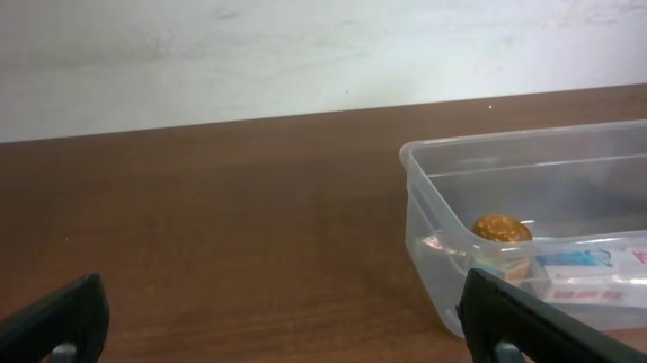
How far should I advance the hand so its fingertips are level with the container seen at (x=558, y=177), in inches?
8.7 in.
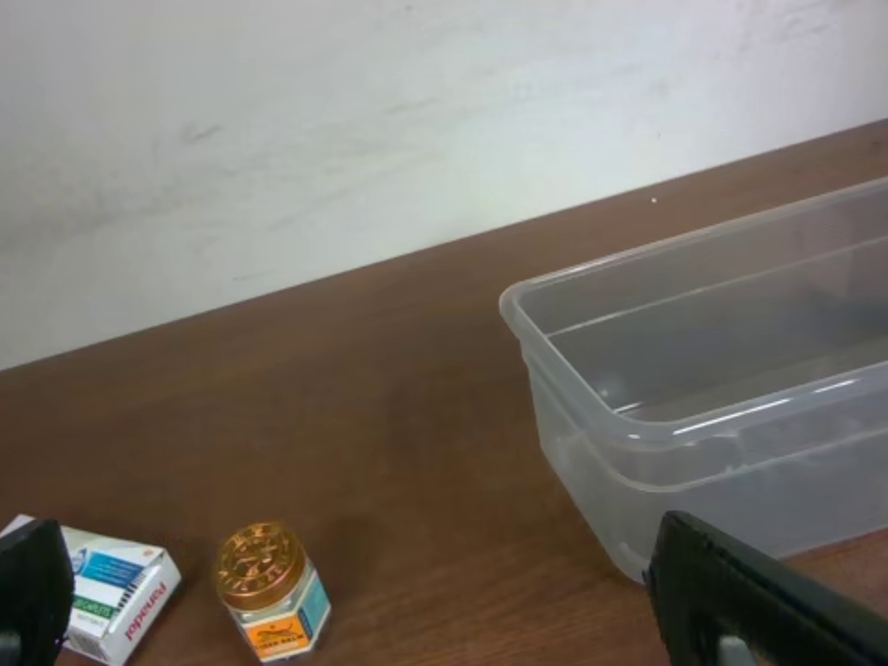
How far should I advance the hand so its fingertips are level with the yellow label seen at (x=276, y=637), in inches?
4.2 in.
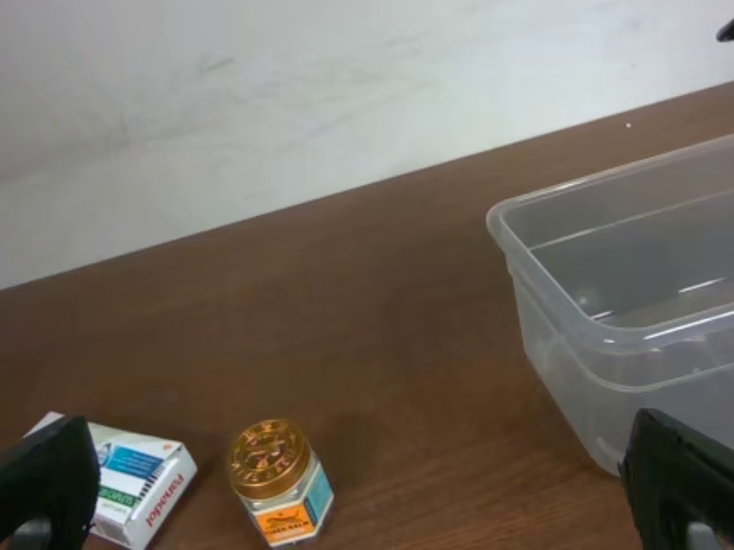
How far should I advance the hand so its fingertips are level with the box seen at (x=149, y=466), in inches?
5.7 in.
